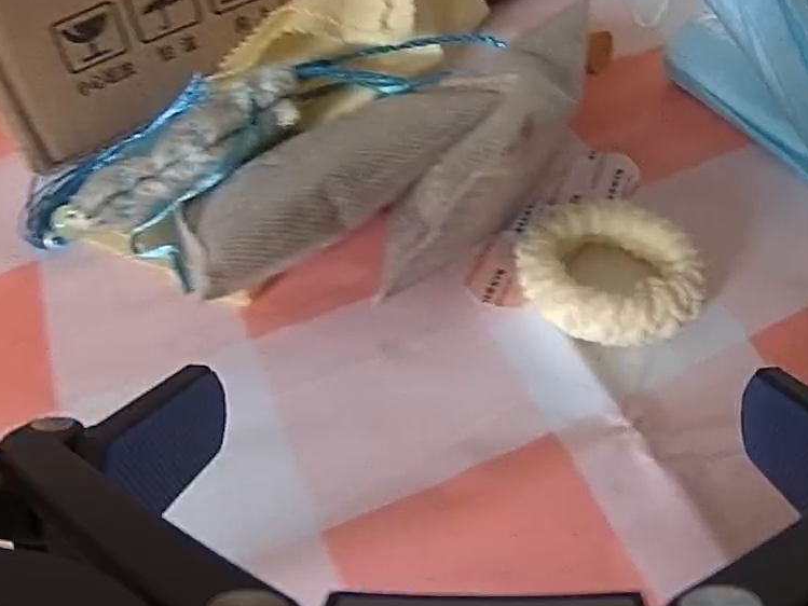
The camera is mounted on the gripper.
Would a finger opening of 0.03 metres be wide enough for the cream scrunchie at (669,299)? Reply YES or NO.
NO

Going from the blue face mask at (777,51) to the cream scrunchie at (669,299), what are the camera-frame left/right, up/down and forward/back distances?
left by 0.033 metres, down by 0.061 metres and back by 0.014 metres

